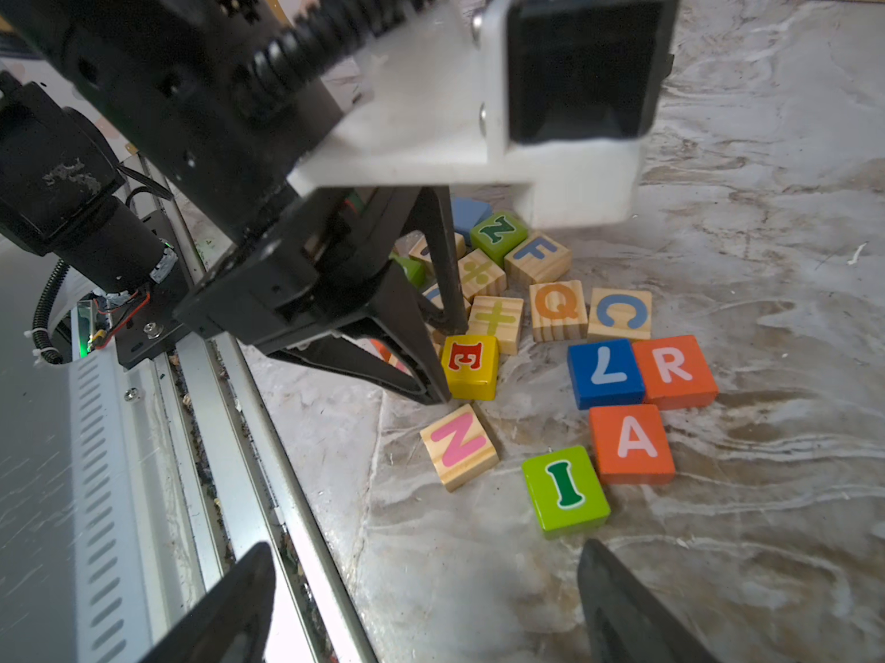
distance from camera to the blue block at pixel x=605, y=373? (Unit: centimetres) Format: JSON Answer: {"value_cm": 19.0}
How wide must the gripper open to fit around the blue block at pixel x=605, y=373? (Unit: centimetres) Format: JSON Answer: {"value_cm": 3.2}
